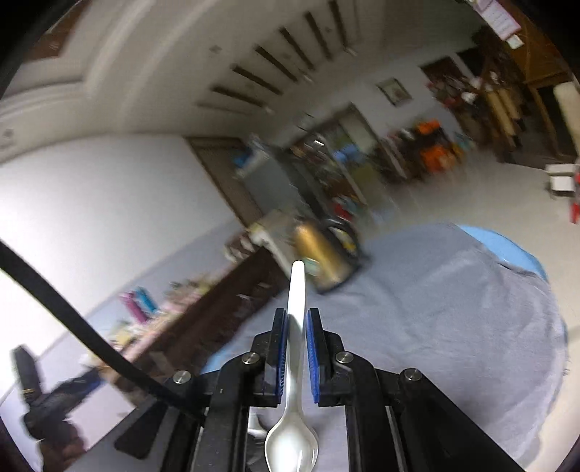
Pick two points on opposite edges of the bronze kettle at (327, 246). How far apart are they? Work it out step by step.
Physical span ≈ 20.0 cm
Edges: (313, 219), (346, 280)
Span in pixels = √((346 − 313)² + (280 − 219)²) = 69 px
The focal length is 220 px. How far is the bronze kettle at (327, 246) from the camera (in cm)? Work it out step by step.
Depth = focal length × physical span / span in pixels = 220 × 20.0 / 69 = 63.8 cm
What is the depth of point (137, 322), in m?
1.099
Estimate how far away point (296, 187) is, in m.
3.050
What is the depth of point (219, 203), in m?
2.629
